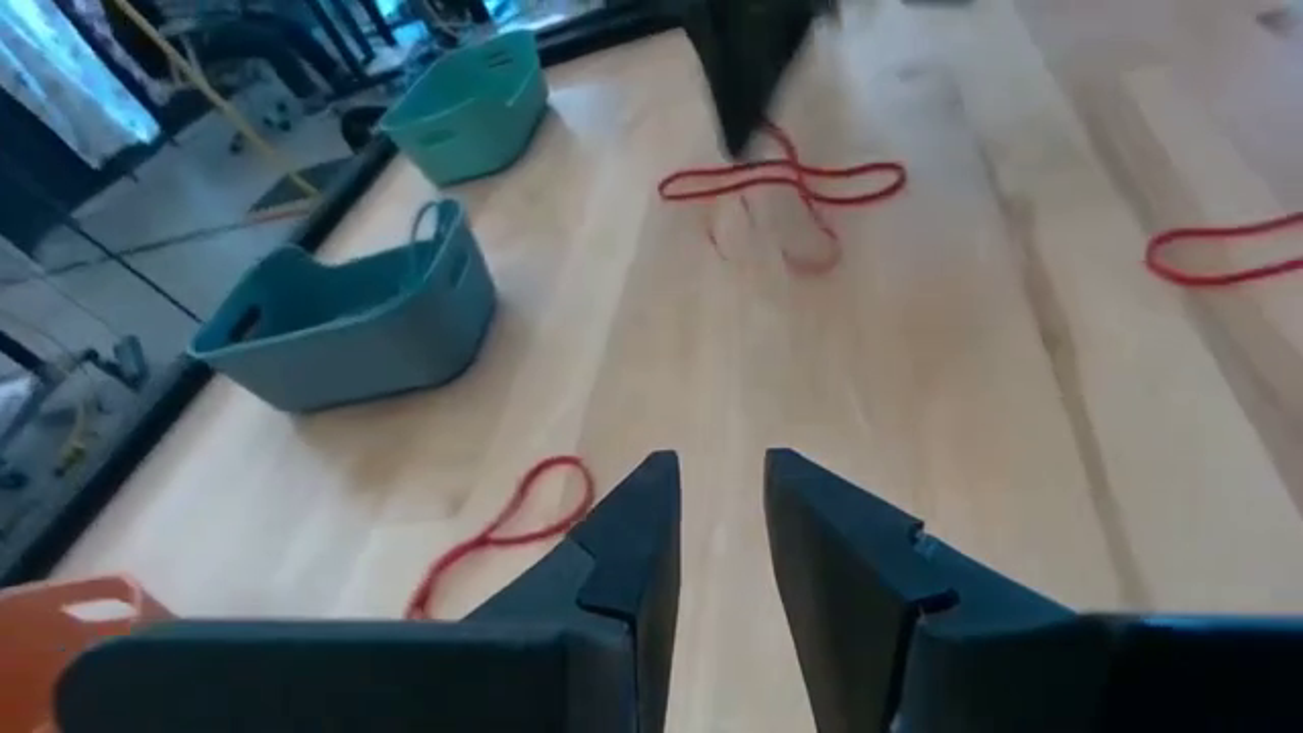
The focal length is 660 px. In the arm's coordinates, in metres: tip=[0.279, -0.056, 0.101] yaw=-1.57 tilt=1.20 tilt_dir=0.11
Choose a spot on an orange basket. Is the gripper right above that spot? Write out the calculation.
Orange basket: pixel (55, 613)
Where the gripper would land: (808, 731)
Offset right in the picture: about -0.272 m
Offset up in the picture: about 0.055 m
Picture right, in the arm's axes = (cos(yaw), sin(yaw)) = (cos(-1.57), sin(-1.57)) = (0.001, -1.000)
Picture up, in the arm's axes = (-sin(yaw), cos(yaw)) = (1.000, 0.001)
Move = offset right * picture right + offset up * picture up = -0.272 * (0.001, -1.000) + 0.055 * (1.000, 0.001) = (0.055, 0.272) m
Goal = tip + move = (0.279, -0.056) + (0.055, 0.272) = (0.334, 0.216) m
Length of the move = sqrt(0.055^2 + 0.272^2) = 0.278 m
Lined up (within 0.02 m)? 0.278 >= 0.02, so no
